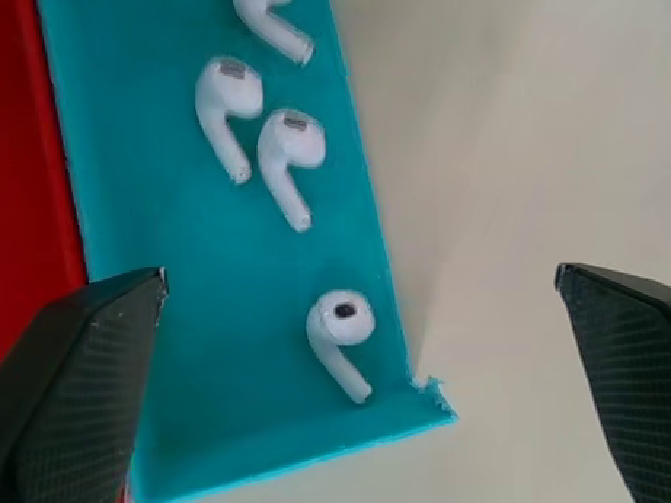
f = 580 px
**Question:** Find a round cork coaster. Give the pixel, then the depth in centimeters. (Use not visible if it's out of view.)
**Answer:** not visible

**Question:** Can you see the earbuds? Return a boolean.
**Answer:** true

